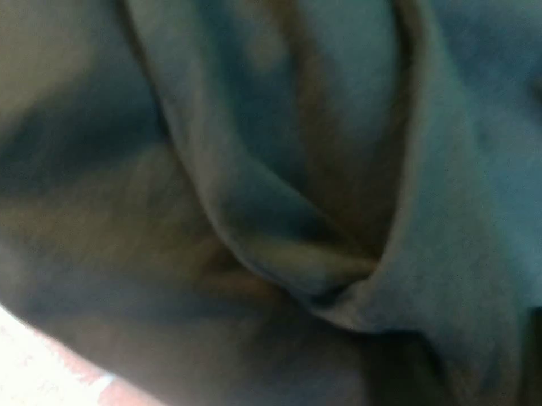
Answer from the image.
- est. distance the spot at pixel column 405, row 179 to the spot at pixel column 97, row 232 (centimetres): 6.8
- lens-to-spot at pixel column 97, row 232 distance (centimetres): 11.3
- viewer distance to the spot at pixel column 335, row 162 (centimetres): 11.4
